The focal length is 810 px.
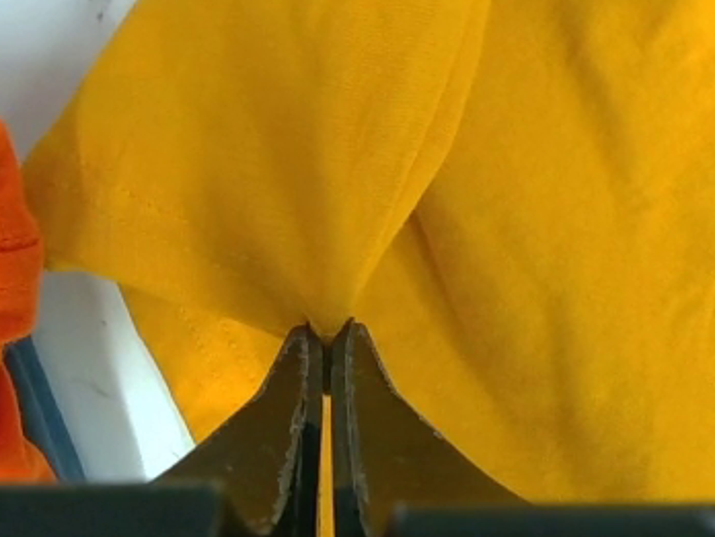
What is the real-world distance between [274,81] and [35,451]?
0.299 feet

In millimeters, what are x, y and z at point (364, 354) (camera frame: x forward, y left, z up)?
(128, -1, -14)

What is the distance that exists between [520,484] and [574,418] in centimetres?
2.2

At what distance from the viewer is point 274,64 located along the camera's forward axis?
0.146 metres

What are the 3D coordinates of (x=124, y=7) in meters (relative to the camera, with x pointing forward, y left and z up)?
(0.180, 0.053, 0.059)

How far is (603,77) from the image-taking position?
178mm

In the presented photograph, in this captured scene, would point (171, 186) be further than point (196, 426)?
No

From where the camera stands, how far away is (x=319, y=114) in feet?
0.470

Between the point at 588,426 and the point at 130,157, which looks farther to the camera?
the point at 588,426

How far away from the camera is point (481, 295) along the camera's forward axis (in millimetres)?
181

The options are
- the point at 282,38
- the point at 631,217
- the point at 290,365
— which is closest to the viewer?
the point at 290,365

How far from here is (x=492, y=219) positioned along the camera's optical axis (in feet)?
0.583

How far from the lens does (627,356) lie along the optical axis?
182 mm

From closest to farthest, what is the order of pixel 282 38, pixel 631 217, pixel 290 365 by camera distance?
pixel 290 365 → pixel 282 38 → pixel 631 217

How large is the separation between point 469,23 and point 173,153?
6.1cm

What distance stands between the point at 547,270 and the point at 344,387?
0.081 m

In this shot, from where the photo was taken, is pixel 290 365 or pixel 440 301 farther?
pixel 440 301

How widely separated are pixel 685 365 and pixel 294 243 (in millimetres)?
97

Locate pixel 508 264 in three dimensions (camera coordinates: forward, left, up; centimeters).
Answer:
(17.8, -3.3, 0.1)

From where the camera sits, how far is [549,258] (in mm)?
178

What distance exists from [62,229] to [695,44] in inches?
5.53

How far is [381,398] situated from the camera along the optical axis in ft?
0.353

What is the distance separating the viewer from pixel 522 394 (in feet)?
0.610
